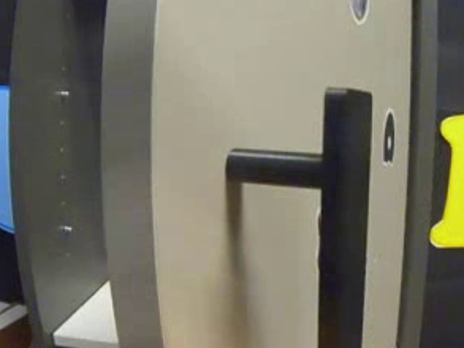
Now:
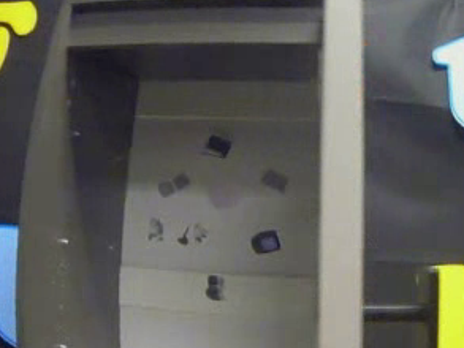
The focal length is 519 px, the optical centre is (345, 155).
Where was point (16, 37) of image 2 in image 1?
out of view
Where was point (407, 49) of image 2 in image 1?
out of view
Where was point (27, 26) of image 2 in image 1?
out of view
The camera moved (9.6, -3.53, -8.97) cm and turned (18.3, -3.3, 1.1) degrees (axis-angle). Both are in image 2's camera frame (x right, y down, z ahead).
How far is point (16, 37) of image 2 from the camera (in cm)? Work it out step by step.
In image 1: out of view, so can't triangulate
Estimated depth ≈ 103.6 cm
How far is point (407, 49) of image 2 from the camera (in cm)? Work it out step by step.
In image 1: out of view, so can't triangulate
Estimated depth ≈ 120.7 cm
